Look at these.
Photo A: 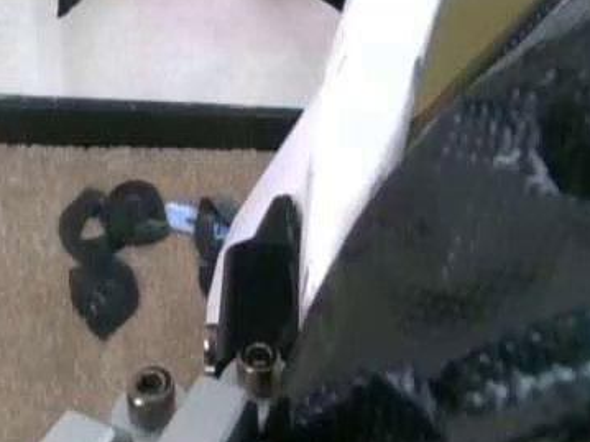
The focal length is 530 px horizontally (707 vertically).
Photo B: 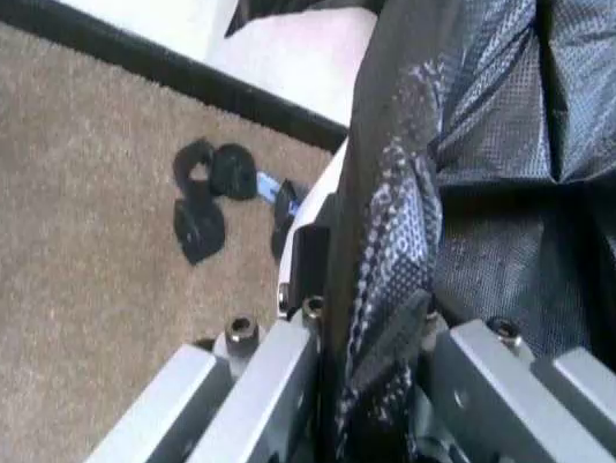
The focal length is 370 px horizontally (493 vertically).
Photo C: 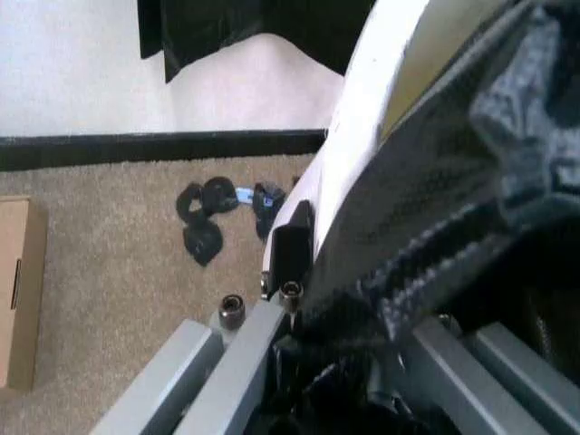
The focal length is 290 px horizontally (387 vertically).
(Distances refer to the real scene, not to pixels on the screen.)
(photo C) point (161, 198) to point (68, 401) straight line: 10.2 in
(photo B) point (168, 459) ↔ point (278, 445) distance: 0.8 in
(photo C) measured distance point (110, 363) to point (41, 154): 10.8 in
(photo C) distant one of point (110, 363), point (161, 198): Point (161, 198)
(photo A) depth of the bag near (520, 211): 2.3 in
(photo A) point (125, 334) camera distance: 19.8 in
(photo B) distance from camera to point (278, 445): 2.9 in
